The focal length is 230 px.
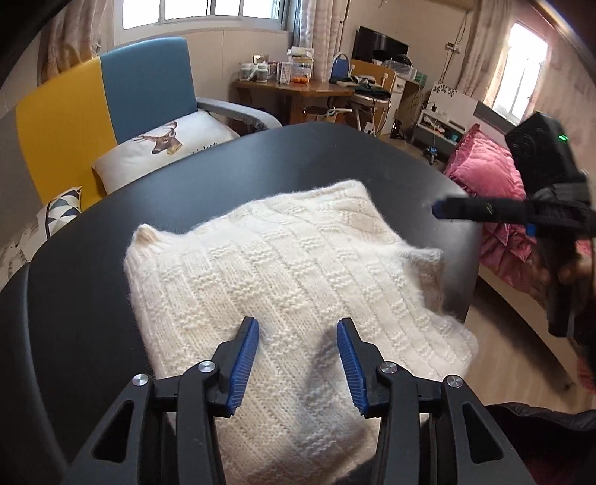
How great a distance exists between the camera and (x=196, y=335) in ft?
0.39

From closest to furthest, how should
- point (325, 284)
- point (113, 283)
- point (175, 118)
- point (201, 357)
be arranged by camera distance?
point (201, 357) < point (325, 284) < point (113, 283) < point (175, 118)

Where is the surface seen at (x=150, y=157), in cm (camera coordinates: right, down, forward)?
(-45.4, -32.0, 55.0)

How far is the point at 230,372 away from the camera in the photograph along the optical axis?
75 mm

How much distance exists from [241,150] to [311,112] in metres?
0.88

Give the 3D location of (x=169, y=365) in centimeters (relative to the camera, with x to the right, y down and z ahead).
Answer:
(-7.4, 6.1, 10.9)

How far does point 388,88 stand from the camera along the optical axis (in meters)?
1.44

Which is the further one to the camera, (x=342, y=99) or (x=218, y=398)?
(x=342, y=99)

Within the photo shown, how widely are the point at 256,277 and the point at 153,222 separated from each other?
227 mm

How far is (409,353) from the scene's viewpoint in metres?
0.14

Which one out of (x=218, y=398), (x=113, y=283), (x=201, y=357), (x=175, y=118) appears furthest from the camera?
(x=175, y=118)

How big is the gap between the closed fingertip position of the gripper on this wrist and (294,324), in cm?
0.3

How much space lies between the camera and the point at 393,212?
33.4 cm

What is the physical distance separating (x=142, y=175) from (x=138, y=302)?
59.8 centimetres

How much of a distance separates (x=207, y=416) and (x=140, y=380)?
32 millimetres

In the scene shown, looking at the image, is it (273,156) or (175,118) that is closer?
(273,156)

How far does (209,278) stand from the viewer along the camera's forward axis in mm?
142

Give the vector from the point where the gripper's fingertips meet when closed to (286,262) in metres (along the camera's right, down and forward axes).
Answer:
(-0.007, -0.033, 0.023)

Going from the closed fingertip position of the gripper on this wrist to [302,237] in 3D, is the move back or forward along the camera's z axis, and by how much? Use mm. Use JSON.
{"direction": "forward", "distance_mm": 43}

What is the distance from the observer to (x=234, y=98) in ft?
3.56

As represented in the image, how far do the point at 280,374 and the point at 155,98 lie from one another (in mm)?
987

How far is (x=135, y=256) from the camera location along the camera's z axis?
0.15m

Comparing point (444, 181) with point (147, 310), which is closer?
point (147, 310)

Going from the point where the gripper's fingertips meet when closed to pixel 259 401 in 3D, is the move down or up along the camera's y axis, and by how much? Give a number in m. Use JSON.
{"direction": "down", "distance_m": 0.037}

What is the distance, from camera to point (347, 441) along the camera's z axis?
9.4cm

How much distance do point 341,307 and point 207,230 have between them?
124 mm

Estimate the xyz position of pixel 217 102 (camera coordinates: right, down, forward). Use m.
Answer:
(-0.322, -0.639, 0.722)
